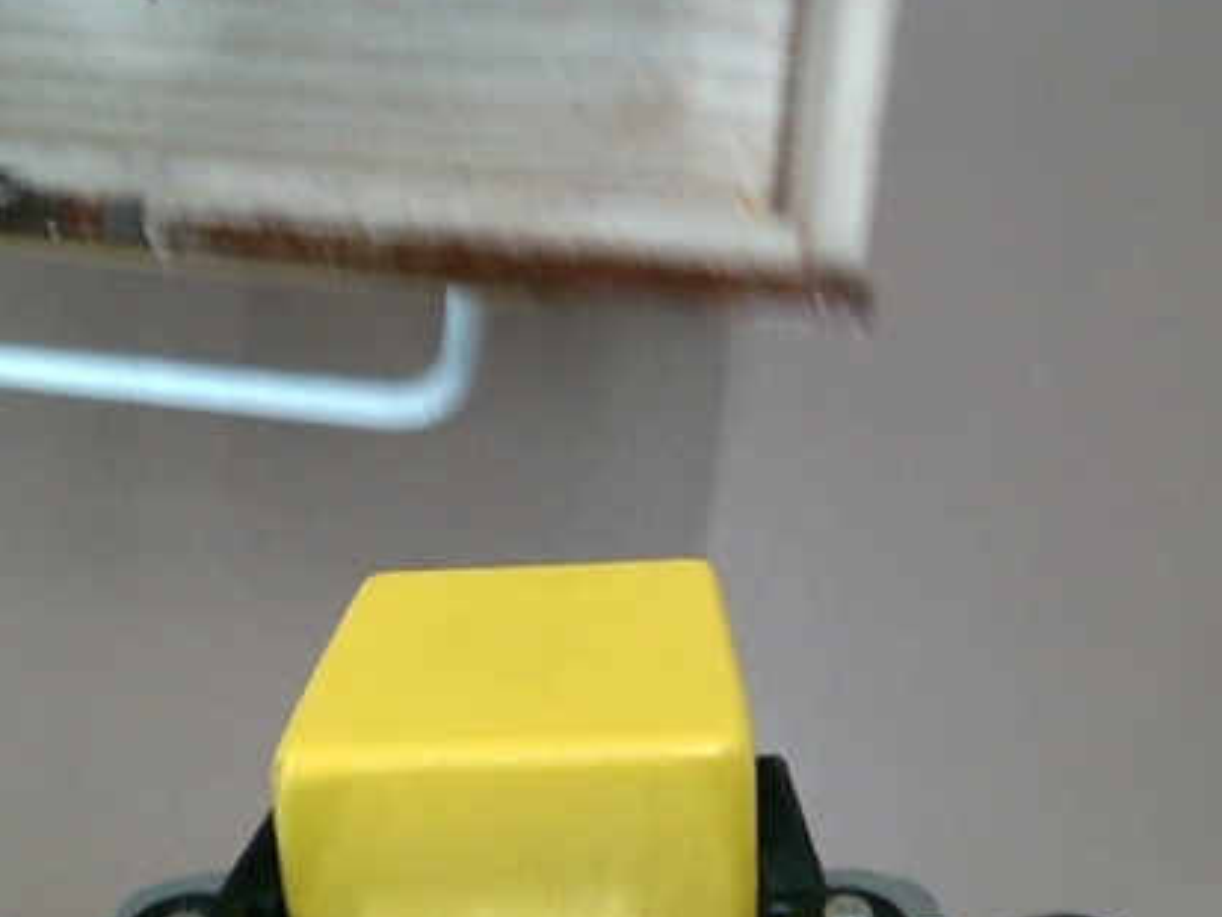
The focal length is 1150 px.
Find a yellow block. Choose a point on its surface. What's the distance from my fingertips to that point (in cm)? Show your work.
Where the fingertips would meet: pixel (544, 809), depth: about 16.4 cm
Yellow block: pixel (516, 803), depth: about 11.5 cm
Forward = object depth - fingertip depth = 11.5 - 16.4 = -4.9 cm
Right of the fingertips: about 0.0 cm
Down from the fingertips: about -1.8 cm
Total distance = sqrt(forward^2 + right^2 + down^2) = sqrt((-4.9)^2 + 0.0^2 + (-1.8)^2) = 5.2 cm
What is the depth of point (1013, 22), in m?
0.395
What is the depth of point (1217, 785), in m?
0.404
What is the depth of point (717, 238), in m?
0.253
